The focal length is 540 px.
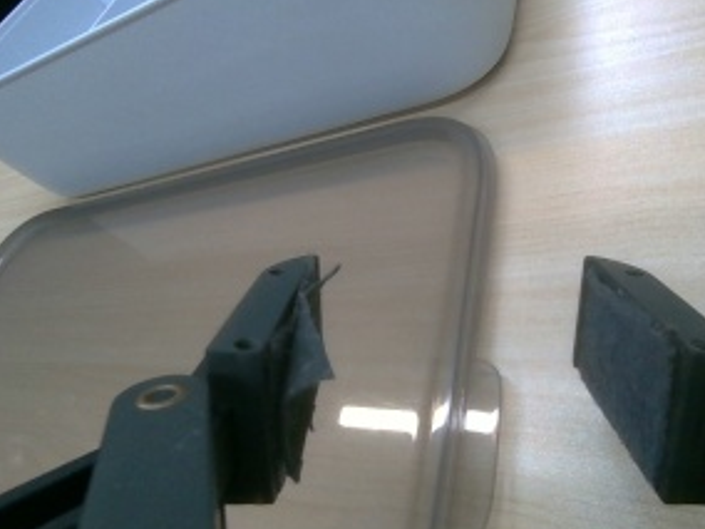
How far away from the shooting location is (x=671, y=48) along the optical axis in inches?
6.82

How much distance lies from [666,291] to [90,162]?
11.83 inches

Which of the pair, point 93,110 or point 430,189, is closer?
point 430,189

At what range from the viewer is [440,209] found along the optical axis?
0.19 metres

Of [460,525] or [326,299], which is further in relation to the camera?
[326,299]

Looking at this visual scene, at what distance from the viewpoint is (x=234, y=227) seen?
0.25 m

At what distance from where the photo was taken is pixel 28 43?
34.4 centimetres

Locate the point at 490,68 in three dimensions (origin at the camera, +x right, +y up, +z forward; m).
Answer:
(0.055, 0.077, 0.207)

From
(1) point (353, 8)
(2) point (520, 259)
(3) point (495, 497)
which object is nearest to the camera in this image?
(3) point (495, 497)

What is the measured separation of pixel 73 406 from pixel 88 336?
35 millimetres

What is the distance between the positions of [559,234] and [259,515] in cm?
12.1

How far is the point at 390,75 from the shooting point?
0.685 ft

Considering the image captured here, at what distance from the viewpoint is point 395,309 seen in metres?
0.17

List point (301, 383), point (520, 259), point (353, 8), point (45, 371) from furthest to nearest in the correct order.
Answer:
1. point (45, 371)
2. point (353, 8)
3. point (520, 259)
4. point (301, 383)

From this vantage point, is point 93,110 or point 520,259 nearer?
point 520,259

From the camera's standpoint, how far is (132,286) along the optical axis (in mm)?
261

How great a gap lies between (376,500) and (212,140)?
0.19 m

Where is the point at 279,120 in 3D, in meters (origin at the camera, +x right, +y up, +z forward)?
(-0.032, 0.065, 0.247)

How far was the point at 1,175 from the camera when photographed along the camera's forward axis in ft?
1.47

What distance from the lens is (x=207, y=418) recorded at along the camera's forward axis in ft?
0.21

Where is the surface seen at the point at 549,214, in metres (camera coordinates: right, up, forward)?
(0.062, 0.015, 0.163)
